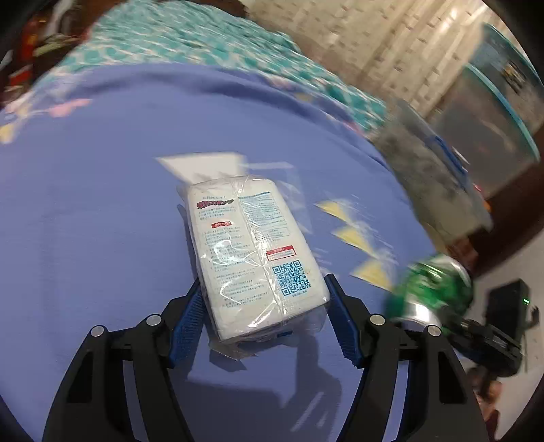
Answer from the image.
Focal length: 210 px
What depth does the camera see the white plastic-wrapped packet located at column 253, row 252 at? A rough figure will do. Estimated at 11 centimetres.
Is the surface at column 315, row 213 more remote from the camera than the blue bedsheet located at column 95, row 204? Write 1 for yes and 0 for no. 1
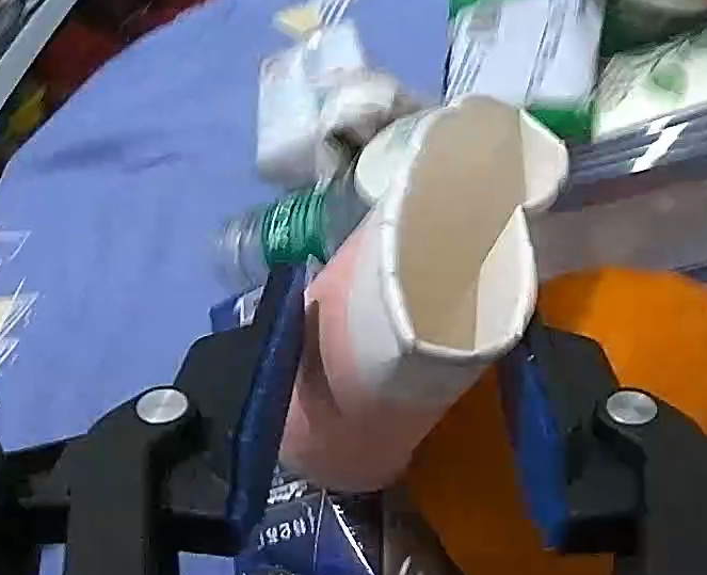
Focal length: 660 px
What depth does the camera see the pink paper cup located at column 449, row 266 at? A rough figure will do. Estimated at 11 centimetres.
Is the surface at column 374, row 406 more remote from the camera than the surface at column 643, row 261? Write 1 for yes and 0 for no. 0
